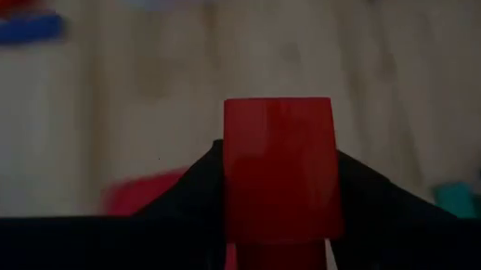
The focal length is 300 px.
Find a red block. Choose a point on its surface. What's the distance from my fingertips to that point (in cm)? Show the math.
Where the fingertips would meet: pixel (278, 159), depth: about 11.0 cm
Red block: pixel (282, 202), depth: about 8.2 cm
Forward = object depth - fingertip depth = 8.2 - 11.0 = -2.8 cm
Right of the fingertips: about -0.1 cm
Down from the fingertips: about 0.7 cm
Straight-line distance = sqrt(forward^2 + right^2 + down^2) = sqrt((-2.8)^2 + (-0.1)^2 + 0.7^2) = 2.9 cm
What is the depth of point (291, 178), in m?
0.08
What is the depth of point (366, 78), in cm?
30.1
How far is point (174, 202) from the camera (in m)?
0.06
